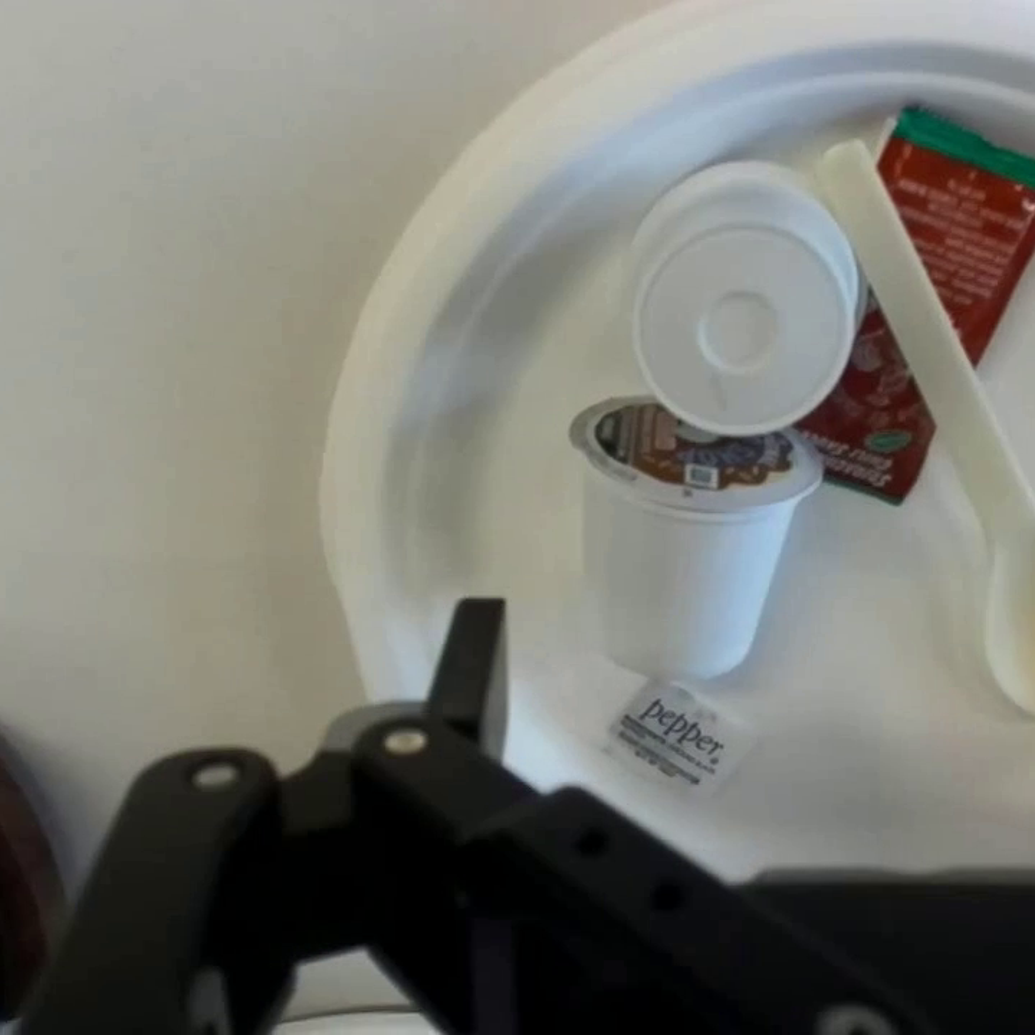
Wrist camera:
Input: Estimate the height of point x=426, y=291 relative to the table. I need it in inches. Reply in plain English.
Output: It's 0.6 inches up.
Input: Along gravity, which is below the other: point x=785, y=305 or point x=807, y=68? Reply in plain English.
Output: Point x=807, y=68 is lower.
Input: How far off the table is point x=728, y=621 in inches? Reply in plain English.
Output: It's 1.2 inches up.
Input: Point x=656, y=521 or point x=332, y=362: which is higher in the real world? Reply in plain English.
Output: Point x=656, y=521 is higher.
